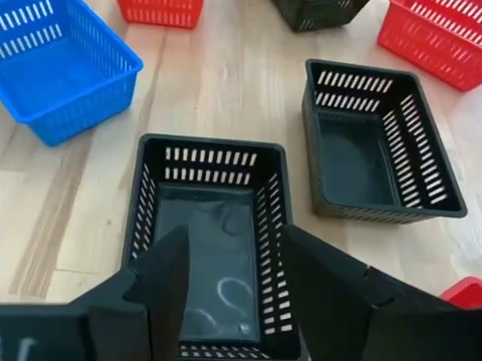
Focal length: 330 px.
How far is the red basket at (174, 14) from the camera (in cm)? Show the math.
True span ≈ 9.0 cm
Edges: (123, 14), (200, 14)
Span in the image = 200 - 123 = 77 px
Depth = focal length × true span / span in the image = 330 × 9.0 / 77 = 38.6 cm
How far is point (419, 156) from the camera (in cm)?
28.6
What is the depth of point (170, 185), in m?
0.28
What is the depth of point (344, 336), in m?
0.07
